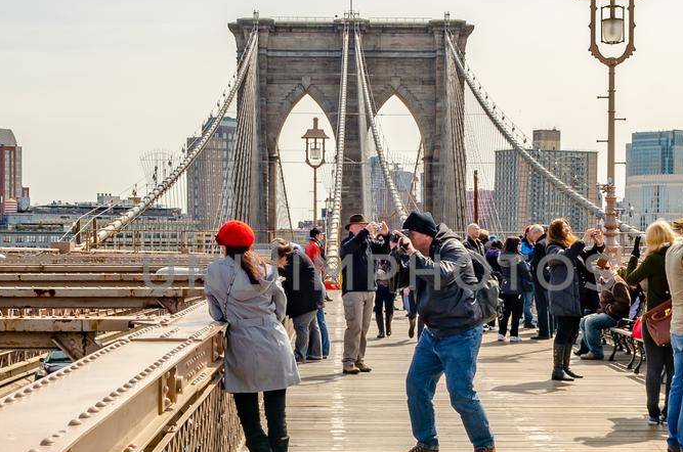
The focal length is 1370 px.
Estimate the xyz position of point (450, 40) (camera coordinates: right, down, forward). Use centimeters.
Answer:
(459, -784, 5804)

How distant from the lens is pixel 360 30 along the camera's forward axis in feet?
190

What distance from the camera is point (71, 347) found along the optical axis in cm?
797

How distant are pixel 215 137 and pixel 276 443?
159ft

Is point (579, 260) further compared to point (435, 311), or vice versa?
point (579, 260)

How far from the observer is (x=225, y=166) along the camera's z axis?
224 feet

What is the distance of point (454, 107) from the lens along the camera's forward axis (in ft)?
192

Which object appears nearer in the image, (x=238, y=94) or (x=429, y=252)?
(x=429, y=252)

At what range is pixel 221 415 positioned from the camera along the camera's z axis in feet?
24.4

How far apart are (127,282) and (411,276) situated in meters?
4.73

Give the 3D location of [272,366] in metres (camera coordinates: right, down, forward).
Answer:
(-0.34, 0.70, 6.81)

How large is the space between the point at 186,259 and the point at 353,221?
15.7 ft

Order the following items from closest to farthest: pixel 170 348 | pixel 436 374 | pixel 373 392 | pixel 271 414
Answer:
pixel 170 348
pixel 271 414
pixel 436 374
pixel 373 392

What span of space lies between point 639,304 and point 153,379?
25.3ft

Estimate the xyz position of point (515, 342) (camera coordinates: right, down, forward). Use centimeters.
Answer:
(216, 144, 1689)

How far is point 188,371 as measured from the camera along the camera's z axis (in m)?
5.78

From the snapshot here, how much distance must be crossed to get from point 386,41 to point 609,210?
1648 inches

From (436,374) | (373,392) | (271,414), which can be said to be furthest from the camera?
(373,392)

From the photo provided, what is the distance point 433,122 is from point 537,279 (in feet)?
142

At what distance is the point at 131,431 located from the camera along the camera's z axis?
4391 millimetres

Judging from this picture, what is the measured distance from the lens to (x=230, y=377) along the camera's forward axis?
6.84 metres

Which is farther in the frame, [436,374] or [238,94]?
[238,94]

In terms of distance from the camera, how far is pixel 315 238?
18079 mm
